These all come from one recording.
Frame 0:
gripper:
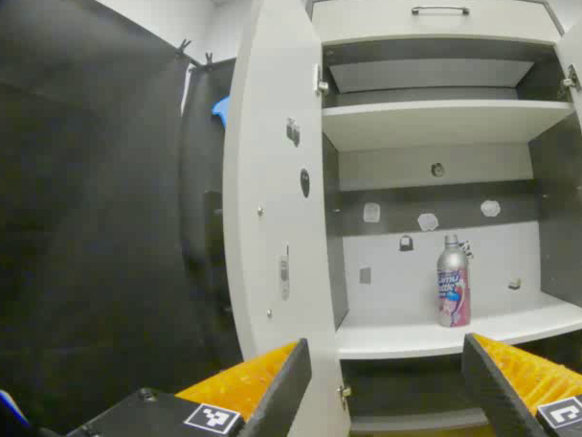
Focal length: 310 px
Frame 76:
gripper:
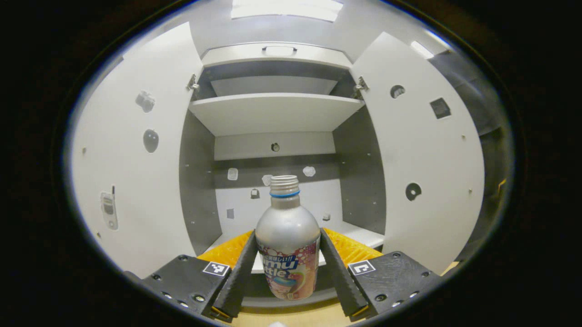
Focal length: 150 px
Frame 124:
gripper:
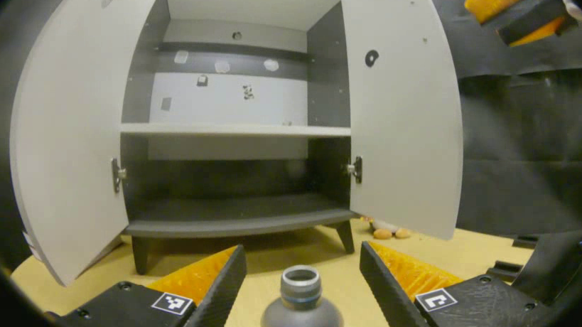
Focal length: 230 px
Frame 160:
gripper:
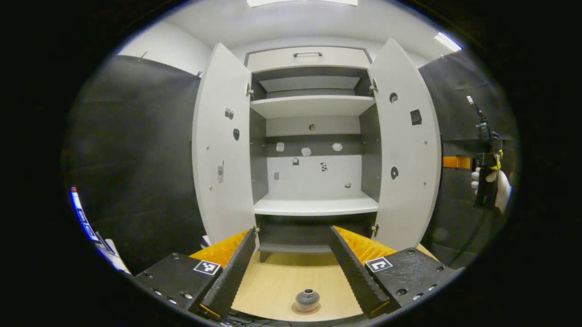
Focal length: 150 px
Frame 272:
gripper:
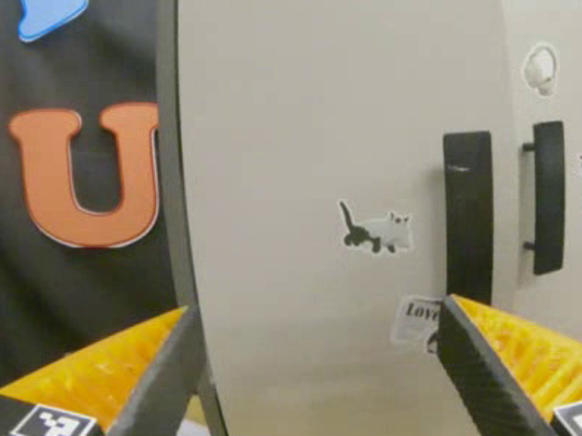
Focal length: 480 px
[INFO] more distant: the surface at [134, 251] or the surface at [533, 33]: The surface at [134, 251].
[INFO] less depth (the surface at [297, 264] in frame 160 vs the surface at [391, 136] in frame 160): The surface at [391, 136] in frame 160.
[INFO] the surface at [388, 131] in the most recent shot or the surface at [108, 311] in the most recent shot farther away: The surface at [108, 311] in the most recent shot.
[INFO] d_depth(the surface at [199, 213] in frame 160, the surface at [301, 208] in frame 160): 0.36m.
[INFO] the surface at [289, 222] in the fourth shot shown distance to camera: 0.74m.
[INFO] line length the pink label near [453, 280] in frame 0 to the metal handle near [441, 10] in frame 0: 0.57m.
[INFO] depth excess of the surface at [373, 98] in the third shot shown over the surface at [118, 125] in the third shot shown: 0.10m.
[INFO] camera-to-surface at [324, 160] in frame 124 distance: 0.59m.
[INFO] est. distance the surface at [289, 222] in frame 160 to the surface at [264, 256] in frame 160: 0.25m.
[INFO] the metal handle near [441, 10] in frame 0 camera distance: 0.38m.
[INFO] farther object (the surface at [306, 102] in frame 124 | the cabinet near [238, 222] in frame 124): The surface at [306, 102] in frame 124.
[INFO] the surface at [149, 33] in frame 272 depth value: 0.76m.
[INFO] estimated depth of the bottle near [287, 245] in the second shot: 0.10m.
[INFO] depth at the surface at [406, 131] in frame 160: 0.27m.
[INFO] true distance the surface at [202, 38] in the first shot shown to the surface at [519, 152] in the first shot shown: 1.71m.
